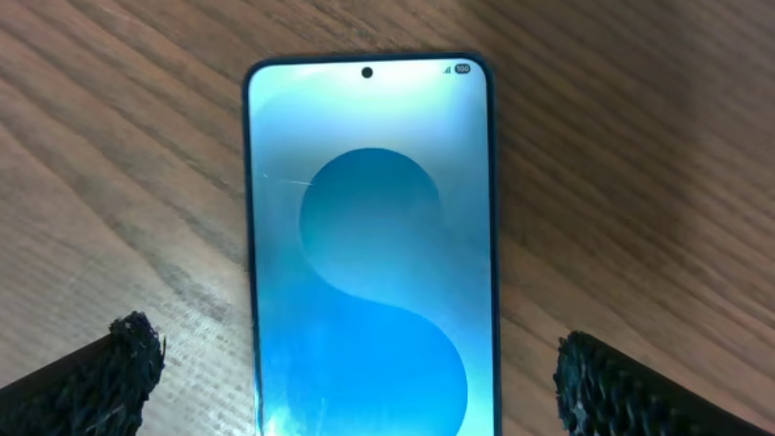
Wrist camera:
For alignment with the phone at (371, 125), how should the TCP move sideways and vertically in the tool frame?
0.5 cm to the right, 3.8 cm up.
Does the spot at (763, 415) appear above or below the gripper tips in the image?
Below.
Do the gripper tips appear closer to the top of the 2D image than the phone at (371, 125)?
No.
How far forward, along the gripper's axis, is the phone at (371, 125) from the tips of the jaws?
5.2 cm.
